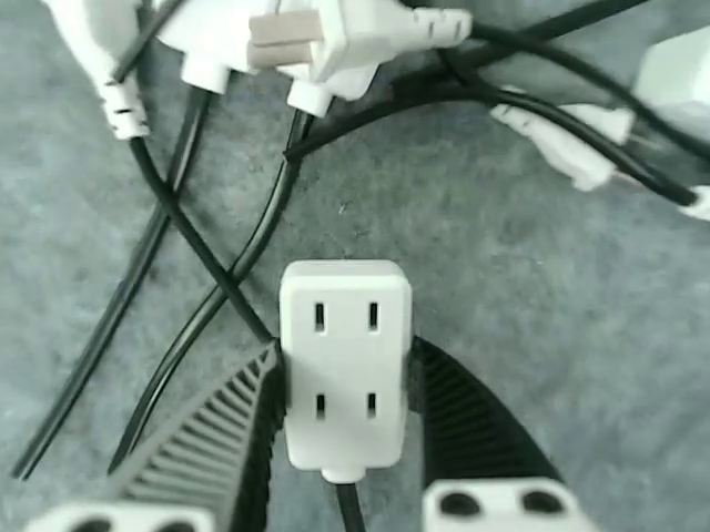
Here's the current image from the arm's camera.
Operator: Need depth of the plug at column 355, row 49 from the camera.
Robot: 11 centimeters.
Operator: What's the camera depth reading for the outlet socket at column 345, row 331?
Robot: 11 centimeters.
Operator: How far does the spot at column 607, row 216 lie from the point of view of this shot?
Robot: 15 centimeters.
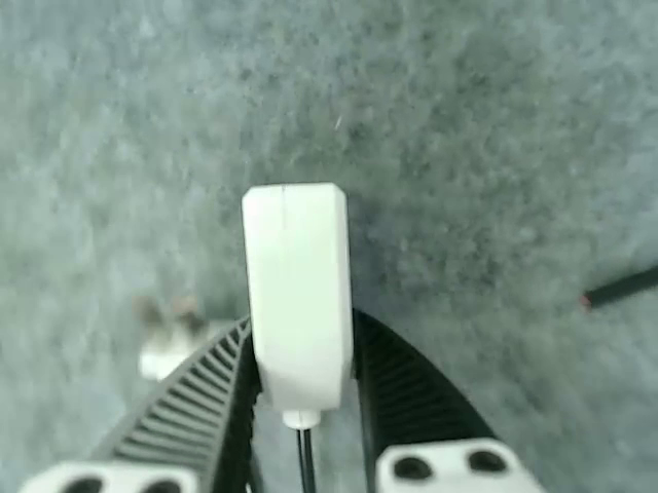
Operator: Need depth of the spot at column 275, row 279 from the camera.
Robot: 10 centimeters.
Operator: What's the camera depth reading for the white rectangular plastic block at column 296, row 258?
Robot: 9 centimeters.
Operator: How far does the spot at column 424, row 105 lie from the point of view of this shot?
Robot: 11 centimeters.
